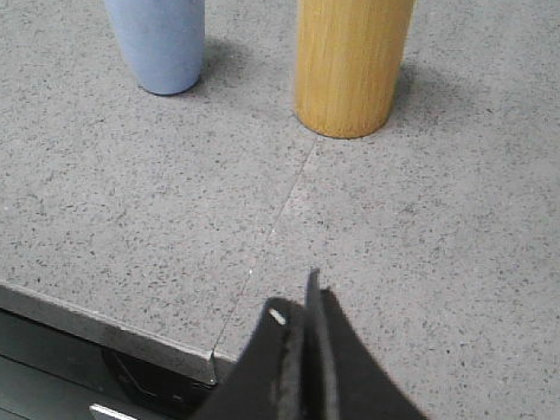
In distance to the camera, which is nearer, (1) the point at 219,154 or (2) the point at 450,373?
(2) the point at 450,373

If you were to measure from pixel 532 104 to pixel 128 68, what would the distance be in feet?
1.14

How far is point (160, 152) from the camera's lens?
44.3cm

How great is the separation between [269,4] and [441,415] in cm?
42.0

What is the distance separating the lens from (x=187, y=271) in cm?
37.6

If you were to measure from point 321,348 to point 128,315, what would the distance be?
0.28 meters

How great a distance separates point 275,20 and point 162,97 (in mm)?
149

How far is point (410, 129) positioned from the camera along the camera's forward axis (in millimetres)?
462

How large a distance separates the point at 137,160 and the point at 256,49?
0.546 ft

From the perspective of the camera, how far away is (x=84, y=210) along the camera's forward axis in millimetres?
407

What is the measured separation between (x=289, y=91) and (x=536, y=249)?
22.9 cm

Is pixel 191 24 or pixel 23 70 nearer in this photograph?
pixel 191 24

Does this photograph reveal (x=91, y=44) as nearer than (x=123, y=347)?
No

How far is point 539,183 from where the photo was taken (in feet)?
1.40

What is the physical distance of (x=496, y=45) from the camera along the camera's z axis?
21.22 inches

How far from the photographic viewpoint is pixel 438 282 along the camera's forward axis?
373 millimetres

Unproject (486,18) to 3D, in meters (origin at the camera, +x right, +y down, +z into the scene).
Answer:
(0.204, -0.190, 0.568)

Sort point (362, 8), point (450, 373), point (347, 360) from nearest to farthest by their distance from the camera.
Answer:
point (347, 360) < point (450, 373) < point (362, 8)

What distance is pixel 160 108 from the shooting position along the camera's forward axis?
0.47 metres

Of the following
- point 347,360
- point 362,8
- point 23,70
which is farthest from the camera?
point 23,70

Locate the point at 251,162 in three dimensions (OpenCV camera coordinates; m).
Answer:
(-0.021, -0.036, 0.438)

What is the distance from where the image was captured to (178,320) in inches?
13.95

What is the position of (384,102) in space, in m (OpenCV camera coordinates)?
(0.080, -0.082, 0.440)
